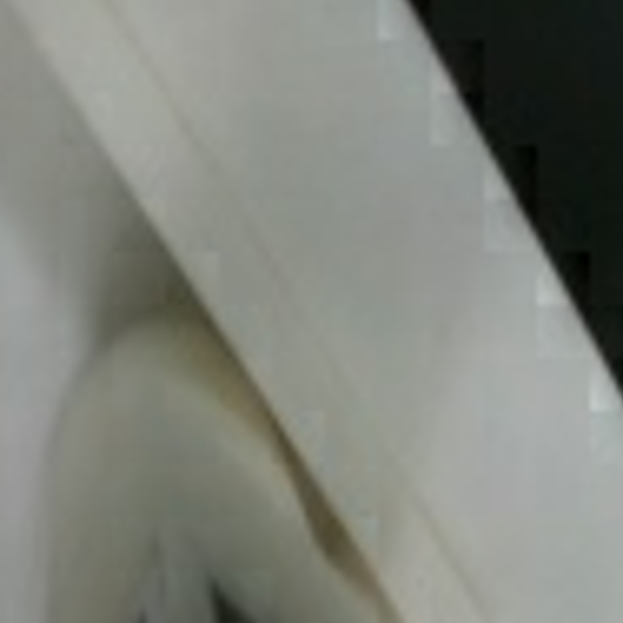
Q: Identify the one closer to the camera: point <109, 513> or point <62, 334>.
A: point <109, 513>
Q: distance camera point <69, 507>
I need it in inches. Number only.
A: 4.8
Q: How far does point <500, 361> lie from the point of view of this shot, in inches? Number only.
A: 4.8
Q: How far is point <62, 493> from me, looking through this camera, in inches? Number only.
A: 5.0
